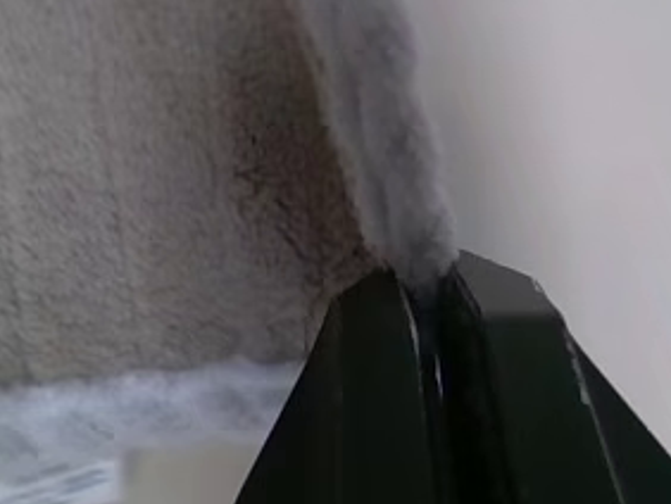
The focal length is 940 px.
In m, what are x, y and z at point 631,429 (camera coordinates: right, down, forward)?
(0.022, 0.013, 0.070)

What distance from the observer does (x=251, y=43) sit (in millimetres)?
105

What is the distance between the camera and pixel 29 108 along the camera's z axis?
0.102m

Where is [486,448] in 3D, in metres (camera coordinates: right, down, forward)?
(0.011, 0.014, 0.067)

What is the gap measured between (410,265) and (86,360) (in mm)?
37

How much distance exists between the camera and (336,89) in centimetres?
10.5

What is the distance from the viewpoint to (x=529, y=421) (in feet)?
0.218

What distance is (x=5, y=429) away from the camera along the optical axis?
0.099 m

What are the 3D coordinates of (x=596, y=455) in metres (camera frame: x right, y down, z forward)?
(0.018, 0.014, 0.065)

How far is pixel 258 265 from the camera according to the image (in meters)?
0.104

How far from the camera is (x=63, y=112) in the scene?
103mm

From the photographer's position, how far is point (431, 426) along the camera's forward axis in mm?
73

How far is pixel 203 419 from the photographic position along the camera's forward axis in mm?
103
